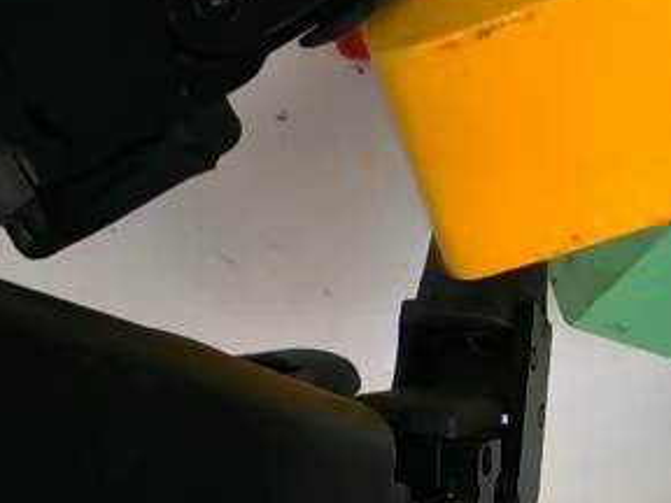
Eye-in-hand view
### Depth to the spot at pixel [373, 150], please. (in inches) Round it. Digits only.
10

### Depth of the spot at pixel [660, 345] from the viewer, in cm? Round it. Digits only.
26

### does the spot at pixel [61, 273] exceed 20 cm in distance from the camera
yes

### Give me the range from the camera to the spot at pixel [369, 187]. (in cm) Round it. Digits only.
27

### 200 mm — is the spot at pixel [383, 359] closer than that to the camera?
no

